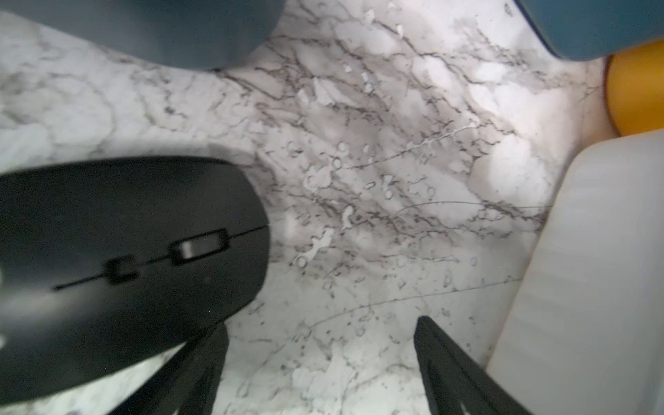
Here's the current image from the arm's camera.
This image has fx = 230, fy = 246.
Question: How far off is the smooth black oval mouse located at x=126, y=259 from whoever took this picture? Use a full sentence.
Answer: The estimated depth of the smooth black oval mouse located at x=126, y=259 from the camera is 68 millimeters.

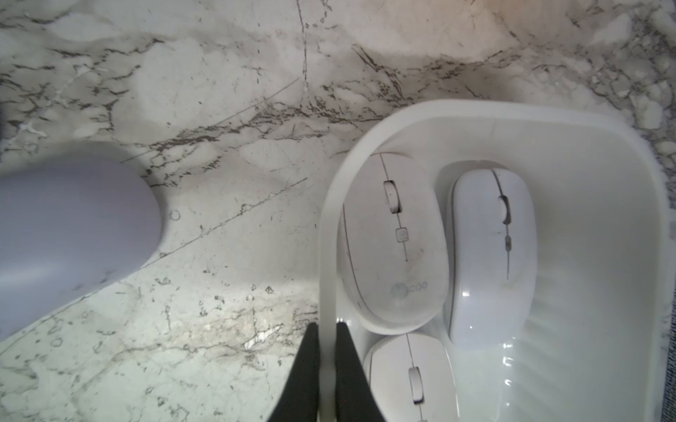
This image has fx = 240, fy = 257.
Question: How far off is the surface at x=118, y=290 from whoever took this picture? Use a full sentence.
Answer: The estimated depth of the surface at x=118, y=290 from the camera is 126 millimeters.

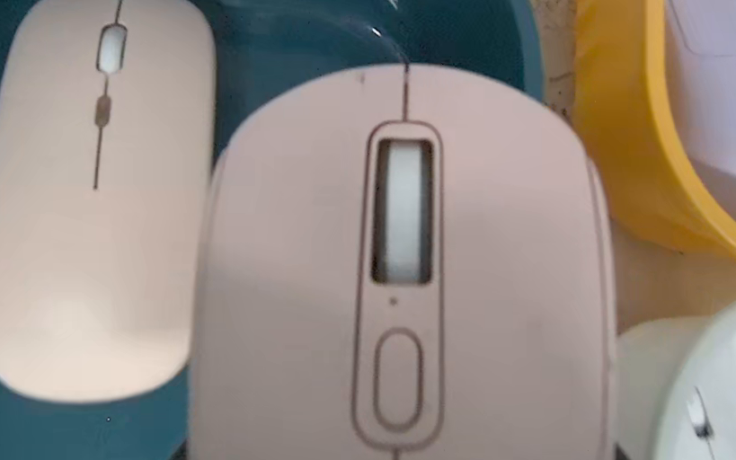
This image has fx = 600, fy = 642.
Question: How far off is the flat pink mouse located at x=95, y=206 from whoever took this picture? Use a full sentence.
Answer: The estimated depth of the flat pink mouse located at x=95, y=206 from the camera is 160 millimeters.

